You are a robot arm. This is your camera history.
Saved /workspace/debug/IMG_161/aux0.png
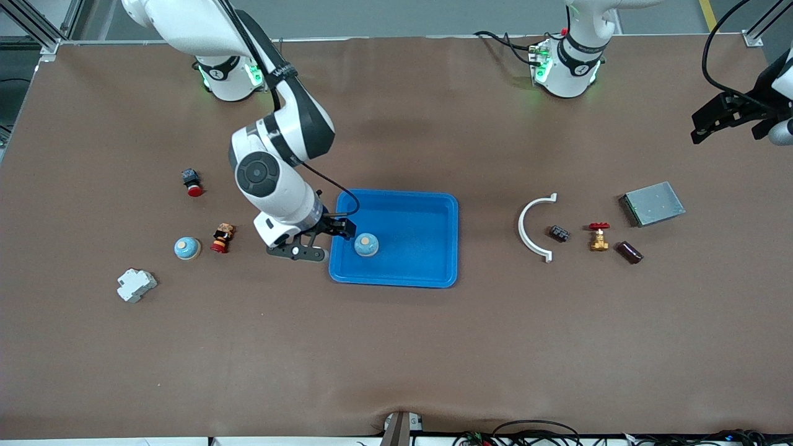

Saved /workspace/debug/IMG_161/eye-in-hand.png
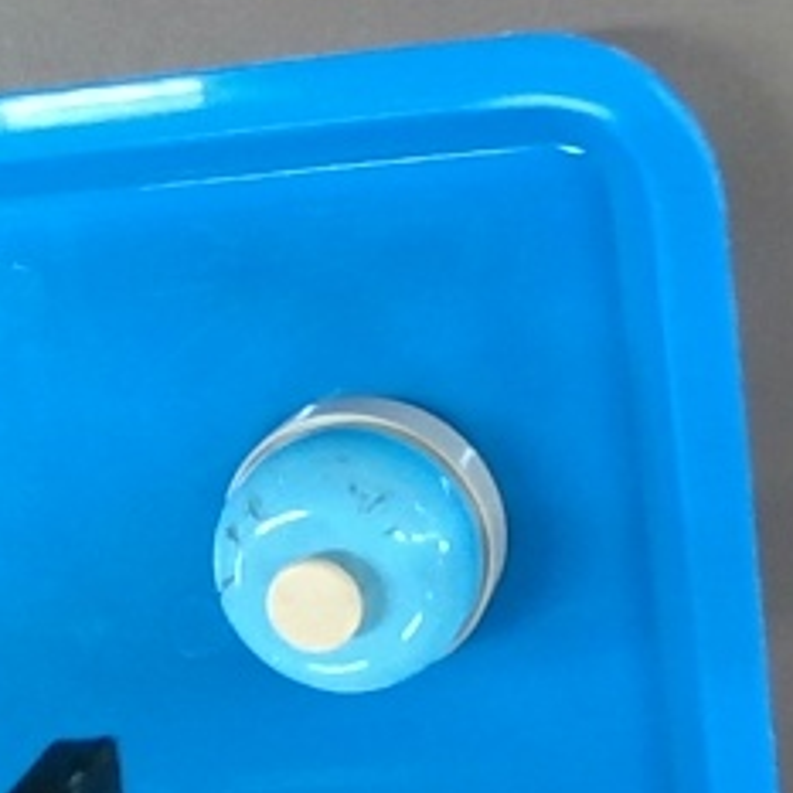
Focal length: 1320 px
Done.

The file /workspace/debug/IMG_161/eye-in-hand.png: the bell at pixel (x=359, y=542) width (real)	6.3 centimeters
